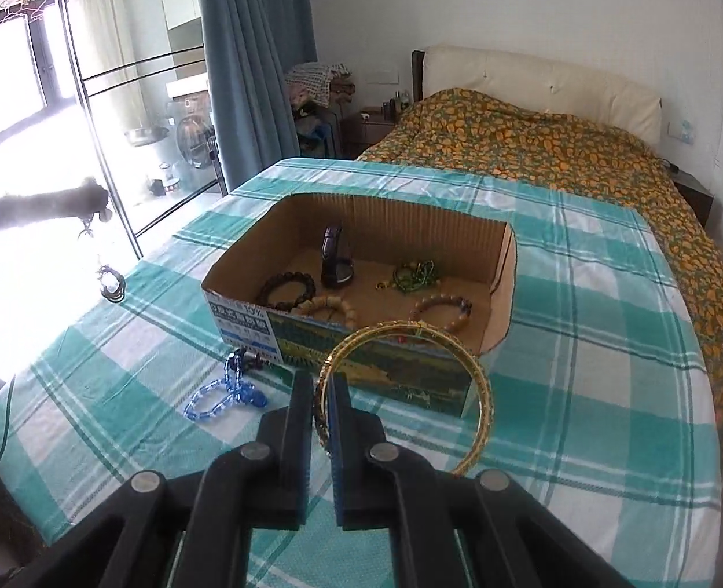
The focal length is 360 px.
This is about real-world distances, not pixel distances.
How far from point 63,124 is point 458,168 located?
304.9 cm

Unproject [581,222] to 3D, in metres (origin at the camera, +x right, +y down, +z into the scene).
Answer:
(0.408, -0.126, 0.553)

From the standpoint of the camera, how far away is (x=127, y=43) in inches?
78.67

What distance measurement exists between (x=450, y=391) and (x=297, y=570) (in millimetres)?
188

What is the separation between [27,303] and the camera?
1.563 metres

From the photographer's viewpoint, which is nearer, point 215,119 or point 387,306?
point 387,306

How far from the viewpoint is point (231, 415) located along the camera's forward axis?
0.312 meters

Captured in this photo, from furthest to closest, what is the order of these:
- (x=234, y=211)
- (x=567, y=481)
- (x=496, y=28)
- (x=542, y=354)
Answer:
(x=496, y=28) > (x=234, y=211) > (x=542, y=354) > (x=567, y=481)

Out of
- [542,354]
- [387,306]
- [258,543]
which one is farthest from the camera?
[387,306]

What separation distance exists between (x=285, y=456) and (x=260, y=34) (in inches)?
83.07

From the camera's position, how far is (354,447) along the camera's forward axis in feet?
0.263

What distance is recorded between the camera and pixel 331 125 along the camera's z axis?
2.282 metres

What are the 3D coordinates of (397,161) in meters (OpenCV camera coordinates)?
(0.181, -0.615, 1.580)

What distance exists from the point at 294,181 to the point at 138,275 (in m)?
0.391

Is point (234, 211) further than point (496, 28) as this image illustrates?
No

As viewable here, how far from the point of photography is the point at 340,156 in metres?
2.501

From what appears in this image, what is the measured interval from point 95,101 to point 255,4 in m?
1.723

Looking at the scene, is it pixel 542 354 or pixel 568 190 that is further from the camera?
pixel 568 190

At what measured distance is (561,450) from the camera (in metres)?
0.262

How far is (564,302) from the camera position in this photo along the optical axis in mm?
404

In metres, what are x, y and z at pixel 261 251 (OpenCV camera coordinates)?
(-0.125, -0.054, 0.431)

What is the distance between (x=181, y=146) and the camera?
2377 mm

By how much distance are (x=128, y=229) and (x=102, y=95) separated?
1.694 m
